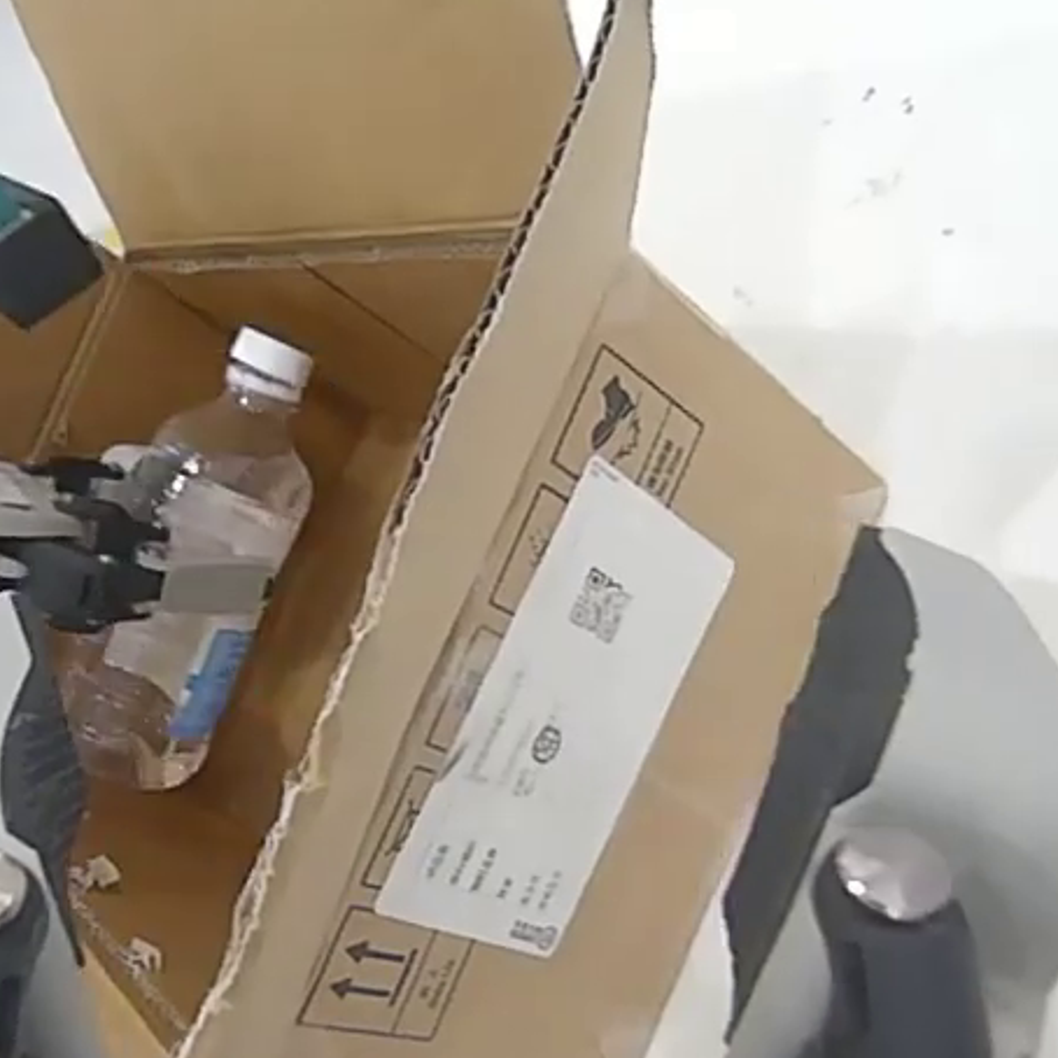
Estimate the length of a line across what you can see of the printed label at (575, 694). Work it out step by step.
Physical size ≈ 12.6 cm
Edges: (461, 934), (664, 509)
Apparent size = sqrt((664 - 461)^2 + (934 - 509)^2) = 471 px
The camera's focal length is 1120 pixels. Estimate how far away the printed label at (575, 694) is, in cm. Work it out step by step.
Distance = focal length * physical size / apparent size = 1120 * 12.6 / 471 = 30.0 cm
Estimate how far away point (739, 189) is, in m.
0.471
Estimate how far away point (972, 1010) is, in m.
0.075
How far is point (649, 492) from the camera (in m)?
0.297
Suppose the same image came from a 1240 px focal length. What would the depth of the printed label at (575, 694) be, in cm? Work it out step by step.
Distance = focal length * physical size / apparent size = 1240 * 12.6 / 471 = 33.2 cm
